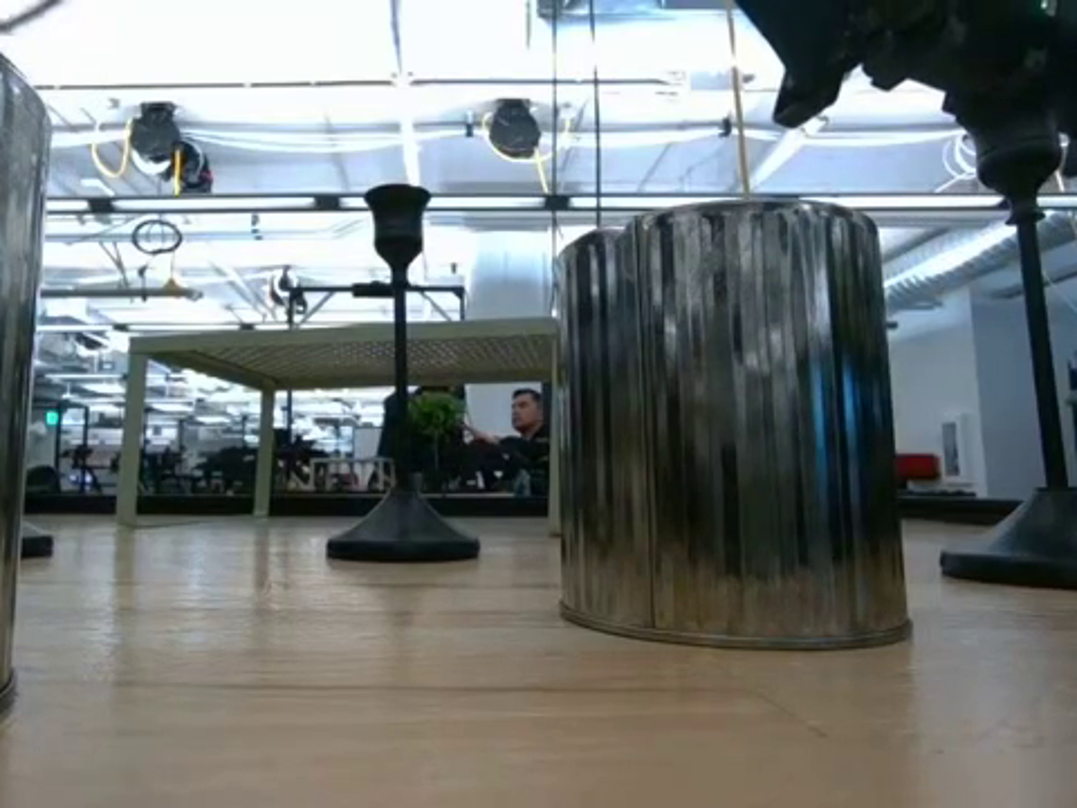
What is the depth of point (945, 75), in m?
0.361
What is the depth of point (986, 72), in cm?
35.2
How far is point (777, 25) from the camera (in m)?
0.379
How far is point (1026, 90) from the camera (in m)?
0.354
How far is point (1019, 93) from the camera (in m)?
0.356
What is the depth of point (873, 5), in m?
0.367
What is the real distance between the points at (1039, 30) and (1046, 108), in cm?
4.2
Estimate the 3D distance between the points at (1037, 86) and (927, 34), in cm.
6.3
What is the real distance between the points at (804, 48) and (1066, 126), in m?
0.134
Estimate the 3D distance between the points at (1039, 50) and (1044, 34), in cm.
0.7
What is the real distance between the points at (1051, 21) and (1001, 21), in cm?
2.2
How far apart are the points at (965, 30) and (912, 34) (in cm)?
2.2
